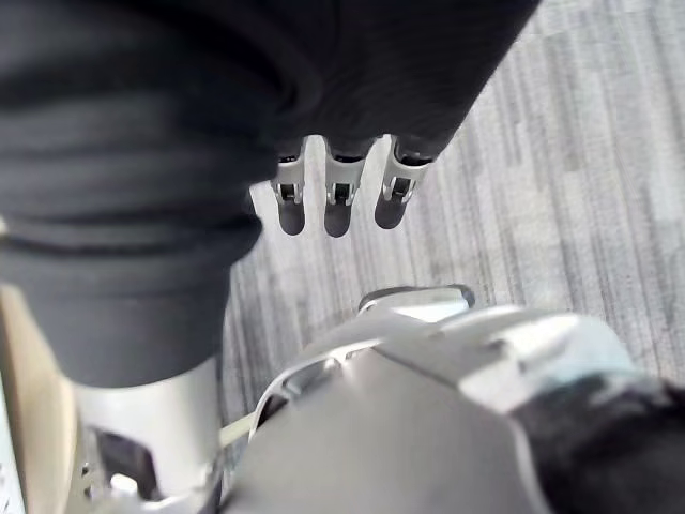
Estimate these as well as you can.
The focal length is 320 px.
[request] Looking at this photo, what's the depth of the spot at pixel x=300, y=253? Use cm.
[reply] Roughly 61.9 centimeters from the viewpoint.
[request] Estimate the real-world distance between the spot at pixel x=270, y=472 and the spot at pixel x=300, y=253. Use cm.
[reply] Roughly 54.7 centimeters.
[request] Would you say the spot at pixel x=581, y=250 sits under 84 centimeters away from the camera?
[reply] yes
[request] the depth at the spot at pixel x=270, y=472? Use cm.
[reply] I'd estimate 8.0 centimeters.
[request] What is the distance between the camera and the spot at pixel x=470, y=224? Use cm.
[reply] Roughly 53.6 centimeters.
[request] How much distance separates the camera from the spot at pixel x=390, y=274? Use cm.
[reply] Approximately 56.6 centimeters.
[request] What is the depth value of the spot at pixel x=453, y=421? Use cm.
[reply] Somewhere near 8.7 centimeters.
